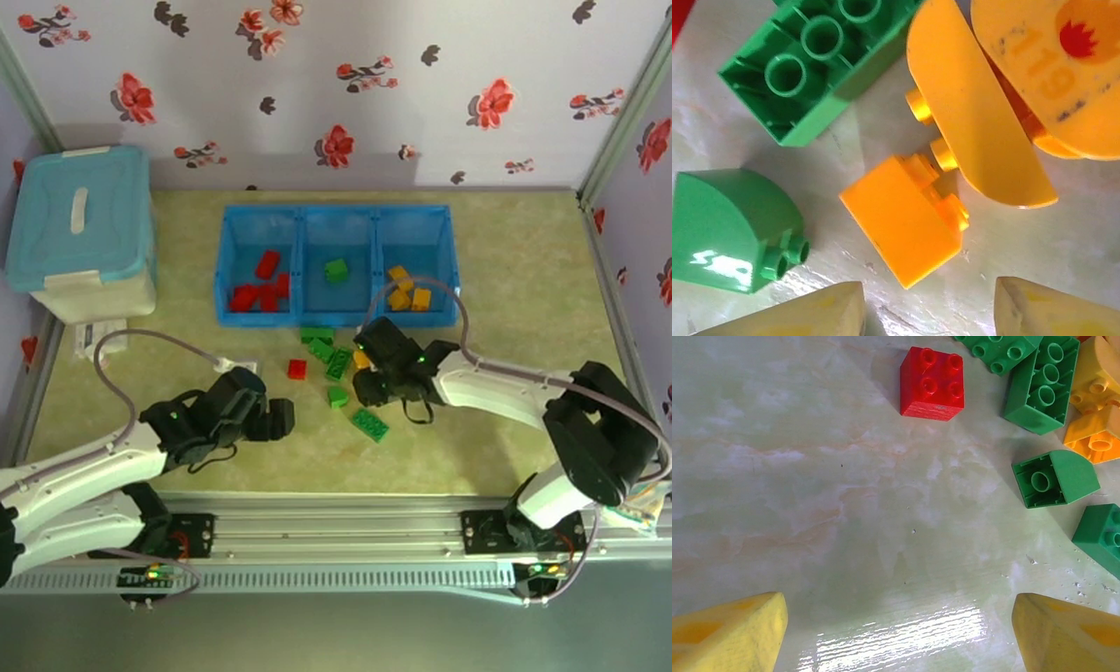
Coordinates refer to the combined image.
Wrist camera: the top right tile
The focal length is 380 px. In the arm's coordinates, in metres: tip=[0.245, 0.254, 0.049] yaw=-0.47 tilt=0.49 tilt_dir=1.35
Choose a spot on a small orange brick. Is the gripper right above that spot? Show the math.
Small orange brick: at (906, 219)
Spot straight below the gripper: (936, 278)
Gap right in the picture ≈ -0.009 m
Gap up in the picture ≈ 0.017 m
Picture right, in the arm's axes = (cos(yaw), sin(yaw)) = (cos(-0.47), sin(-0.47)) = (0.892, -0.453)
Picture up, in the arm's axes = (-sin(yaw), cos(yaw)) = (0.453, 0.892)
Move = gap right × picture right + gap up × picture up = -0.009 × (0.892, -0.453) + 0.017 × (0.453, 0.892) = (0.000, 0.019) m
New position = tip + move = (0.245, 0.254) + (0.000, 0.019) = (0.245, 0.273) m
Distance to move = √(0.000² + 0.019²) = 0.019 m
Lined up (within 0.02 m)? 0.019 < 0.02, so yes
